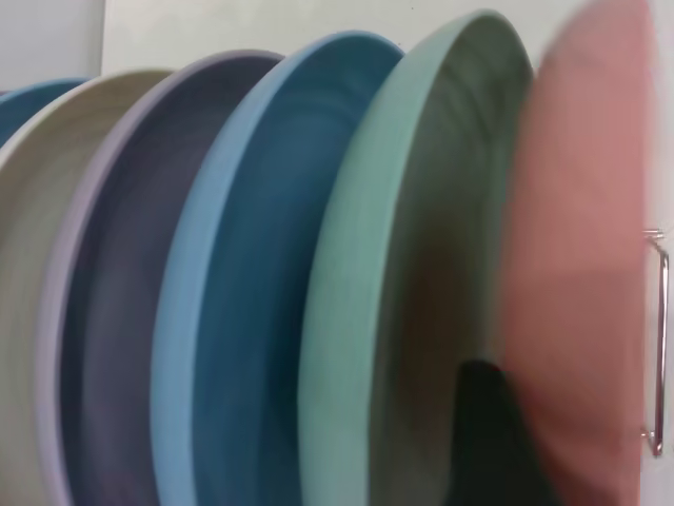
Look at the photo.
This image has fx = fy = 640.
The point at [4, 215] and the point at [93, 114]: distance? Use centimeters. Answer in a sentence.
The distance is about 4.3 cm.

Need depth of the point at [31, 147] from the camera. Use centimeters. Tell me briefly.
19.2 cm, roughly.

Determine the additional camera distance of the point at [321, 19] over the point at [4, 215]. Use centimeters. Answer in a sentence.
The point at [321, 19] is 16.4 cm farther back.

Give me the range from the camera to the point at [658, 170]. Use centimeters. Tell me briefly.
Somewhere near 28.3 cm.

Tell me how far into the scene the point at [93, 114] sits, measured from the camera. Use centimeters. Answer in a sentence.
The camera is 21.0 cm from the point at [93, 114].

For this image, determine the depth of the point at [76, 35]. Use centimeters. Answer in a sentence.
The depth is 42.8 cm.

